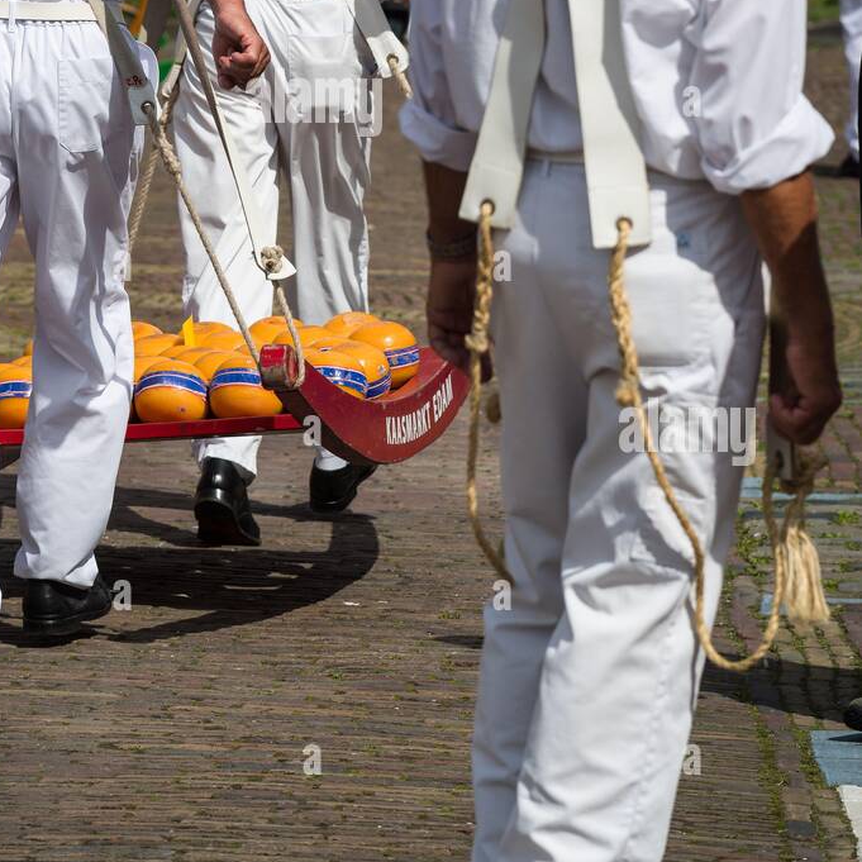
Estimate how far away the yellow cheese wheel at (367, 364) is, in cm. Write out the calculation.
Opposite edges: (342, 336), (373, 399)
True span: about 17.2 cm
Span in pixels = sqrt((373 - 342)^2 + (399 - 336)^2) = 70 px
Focal length: about 5510 px
Depth = focal length * true span / span in pixels = 5510 * 17.2 / 70 = 1353.9 cm
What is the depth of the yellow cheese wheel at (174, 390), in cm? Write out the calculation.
Opposite edges: (133, 392), (207, 392)
True span: about 17.2 cm
Span in pixels = 207 - 133 = 74 px
Depth = focal length * true span / span in pixels = 5510 * 17.2 / 74 = 1280.7 cm
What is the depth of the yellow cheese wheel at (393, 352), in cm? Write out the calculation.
Opposite edges: (361, 316), (411, 377)
True span: about 20.4 cm
Span in pixels = sqrt((411 - 361)^2 + (377 - 316)^2) = 79 px
Depth = focal length * true span / span in pixels = 5510 * 20.4 / 79 = 1422.8 cm
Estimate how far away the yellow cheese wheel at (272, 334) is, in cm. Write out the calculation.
Opposite edges: (251, 337), (288, 328)
True span: about 9.7 cm
Span in pixels = sqrt((288 - 251)^2 + (337 - 328)^2) = 38 px
Depth = focal length * true span / span in pixels = 5510 * 9.7 / 38 = 1406.5 cm
